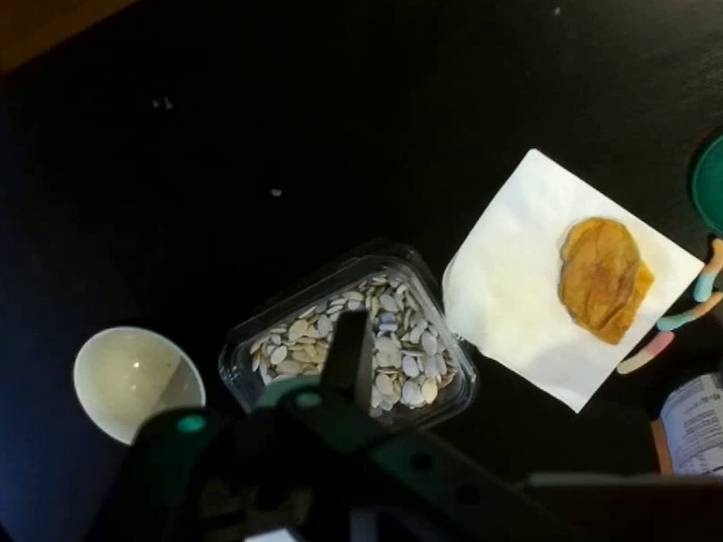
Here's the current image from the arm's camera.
Question: Are the camera and the spot at x=51, y=461 separated by more than 35 centimeters? (Y/N)
Answer: Y.

Question: Checking: how far is the spot at x=370, y=441 from the packet seen at x=715, y=433? In centimeters, please. Answer in a sentence.
Answer: Measured in 3D, the distance from the spot at x=370, y=441 to the packet seen at x=715, y=433 is 45.2 centimeters.

Question: Please give distance of the spot at x=440, y=289 from the spot at x=277, y=376. In centimeters, please. Reply in plain English.
Answer: Straight-line distance, the spot at x=440, y=289 to the spot at x=277, y=376: 15.2 centimeters.

Question: For this image, determine the depth of the spot at x=538, y=337. In centimeters, please. Answer in a sentence.
Answer: The camera is separated from the spot at x=538, y=337 by 54.4 centimeters.

Question: What is the depth value of the packet seen at x=715, y=433? In centimeters, please. Answer in a sentence.
Answer: Looking through the camera, the packet seen at x=715, y=433 is about 46.0 centimeters away.

Question: What is the depth value of the spot at x=370, y=441? In centimeters, please. Answer in a sentence.
Answer: Looking through the camera, the spot at x=370, y=441 is about 10.0 centimeters away.

Question: Guess how far the spot at x=440, y=289 is from the lens. In centimeters, please. Answer in a sentence.
Answer: Along the camera's viewing axis, the spot at x=440, y=289 is 54.7 centimeters out.

Question: Can you tell me which is farther away, the spot at x=645, y=58 or the spot at x=277, y=376? Answer in a sentence.
Answer: In terms of distance to the camera, between the spot at x=645, y=58 and the spot at x=277, y=376 the larger belongs to the spot at x=277, y=376.

